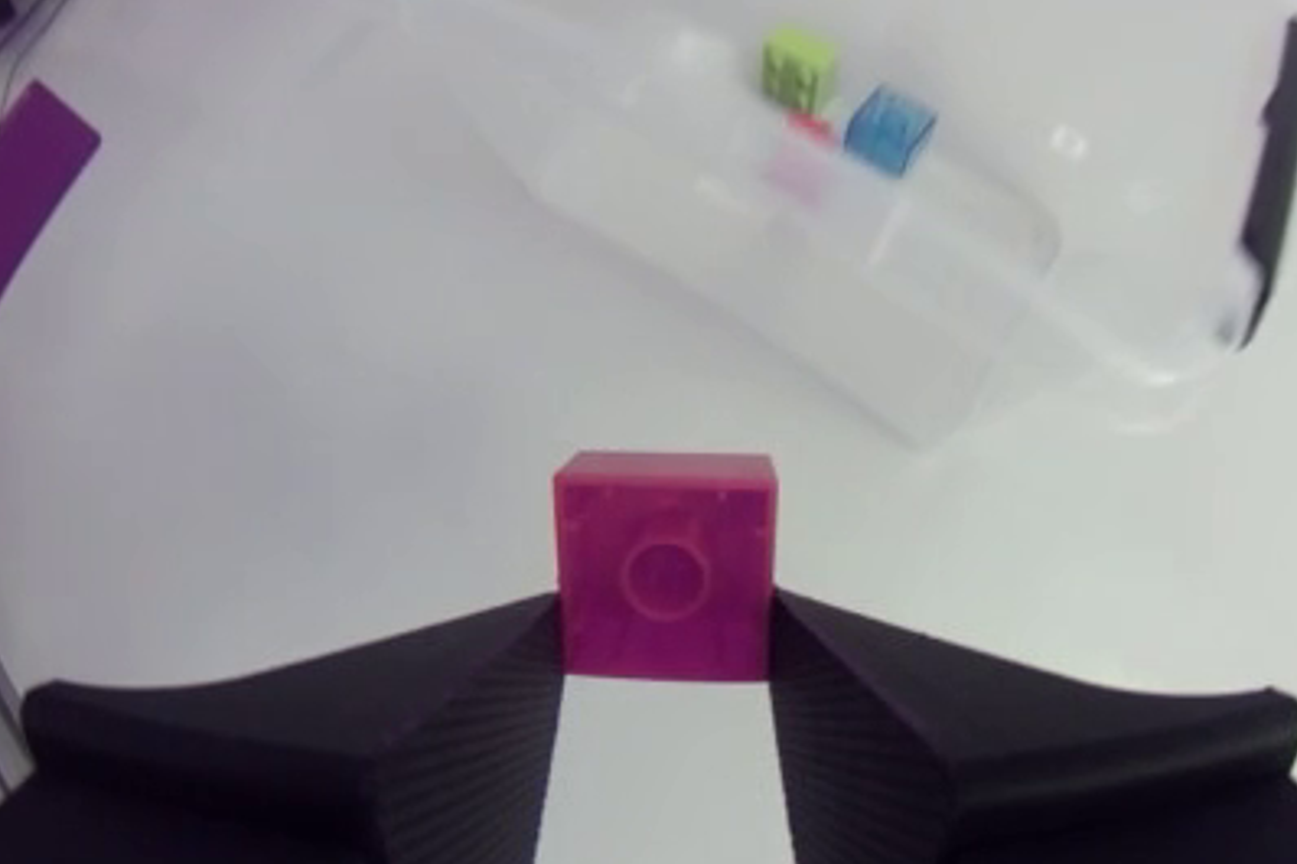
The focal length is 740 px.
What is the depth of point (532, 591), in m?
0.29
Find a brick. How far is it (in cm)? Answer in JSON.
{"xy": [663, 559], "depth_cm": 9.7}
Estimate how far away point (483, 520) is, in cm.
30.2
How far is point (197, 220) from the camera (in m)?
0.37
